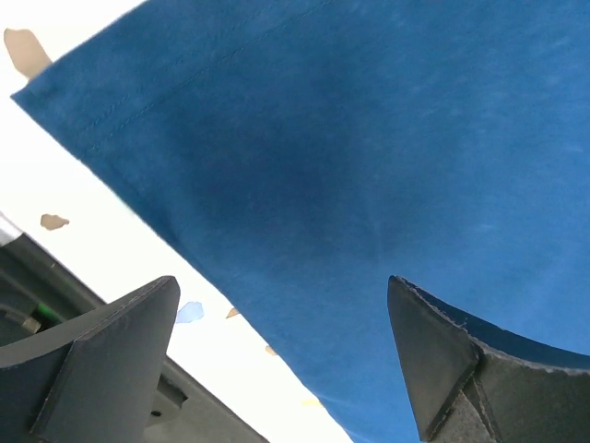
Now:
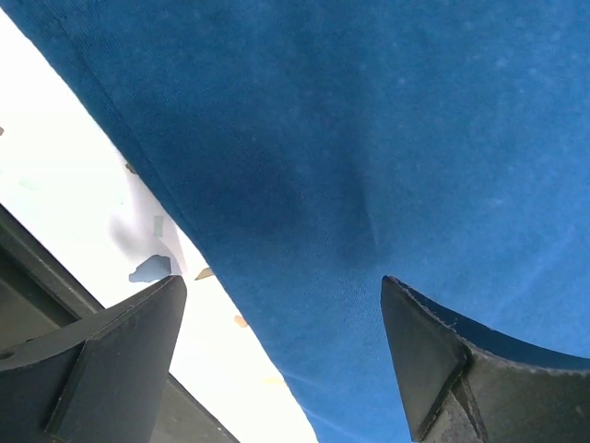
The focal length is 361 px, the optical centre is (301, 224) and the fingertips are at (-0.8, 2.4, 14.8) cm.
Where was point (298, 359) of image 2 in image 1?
[328, 382]
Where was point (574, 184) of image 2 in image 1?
[573, 197]
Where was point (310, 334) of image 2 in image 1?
[334, 359]
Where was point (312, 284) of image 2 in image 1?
[328, 314]
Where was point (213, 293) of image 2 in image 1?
[242, 329]
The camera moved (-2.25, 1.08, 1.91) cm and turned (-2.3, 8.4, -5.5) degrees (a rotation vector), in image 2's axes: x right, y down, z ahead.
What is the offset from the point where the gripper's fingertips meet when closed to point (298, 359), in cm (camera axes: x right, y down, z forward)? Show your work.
Same point in image 1: (328, 382)
Lens distortion: small
Without the rotation = (328, 382) rotated by (2.3, -8.4, 5.5) degrees = (261, 365)
Disparity in x = 261 - 298 = -37 px
Pixels from centre = 261 - 301 = -40 px
Depth = (focal length * move right - pixels from centre * move ahead) / disparity = (361 * (-2.25) - (-40) * 1.91) / (-37) = (-812.25 - (-76.4)) / (-37) = -735.85 / (-37) = 19.9 cm
Right of the camera = (x - centre x) * depth / focal length = (298 - 301) * 19.9 / 361 = -0.2 cm
Down from the camera = (y - centre y) * depth / focal length = (359 - 224) * 19.9 / 361 = 7.4 cm
Offset = (right, down, depth) - fingertips = (-0.2, 7.4, 19.9) - (-0.8, 2.4, 14.8) = (0.6, 5.0, 5.1) cm
Would closing now pinch that exact spot? no
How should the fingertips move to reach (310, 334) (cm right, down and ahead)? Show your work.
Same point in image 1: (334, 359)
Lens distortion: small
Without the rotation = (334, 359) rotated by (2.3, -8.4, 5.5) degrees = (269, 343)
Disparity in x = 269 - 310 = -41 px
Pixels from centre = 269 - 301 = -32 px
Depth = (focal length * move right - pixels from centre * move ahead) / disparity = (361 * (-2.25) - (-32) * 1.91) / (-41) = (-812.25 - (-61.12)) / (-41) = -751.13 / (-41) = 18.3 cm
Right of the camera = (x - centre x) * depth / focal length = (310 - 301) * 18.3 / 361 = 0.5 cm
Down from the camera = (y - centre y) * depth / focal length = (334 - 224) * 18.3 / 361 = 5.6 cm
Offset = (right, down, depth) - fingertips = (0.5, 5.6, 18.3) - (-0.8, 2.4, 14.8) = (1.3, 3.2, 3.5) cm
Would closing now pinch that exact spot? no
